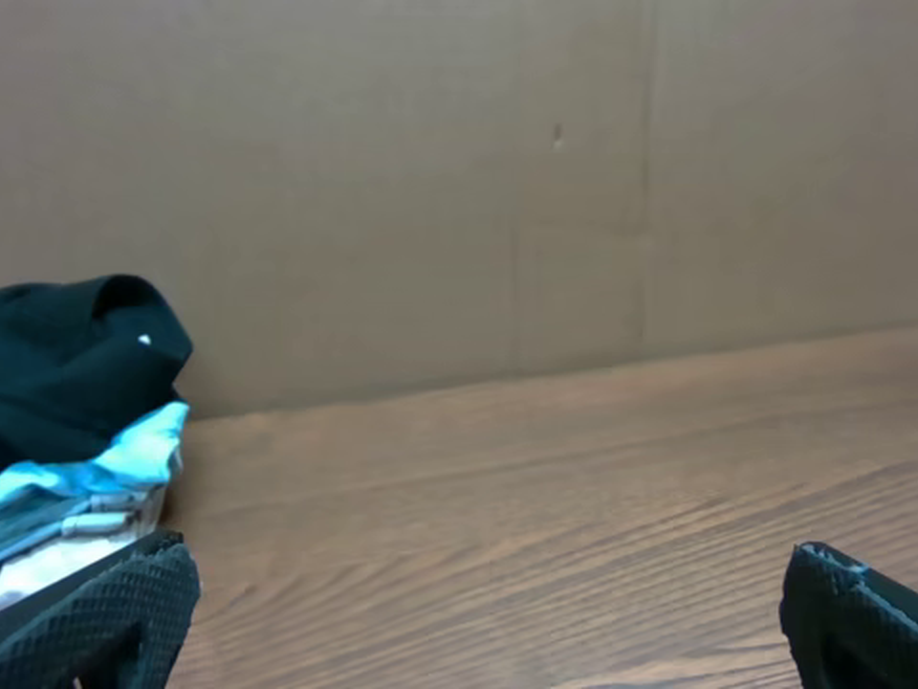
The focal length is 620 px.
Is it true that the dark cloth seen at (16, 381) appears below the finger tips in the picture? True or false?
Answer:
false
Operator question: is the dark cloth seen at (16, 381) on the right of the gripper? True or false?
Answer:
false
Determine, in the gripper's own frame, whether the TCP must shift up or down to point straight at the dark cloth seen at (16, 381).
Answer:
down
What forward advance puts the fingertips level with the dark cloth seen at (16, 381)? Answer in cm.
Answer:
approx. 26.5 cm
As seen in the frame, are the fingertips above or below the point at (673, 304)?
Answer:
below
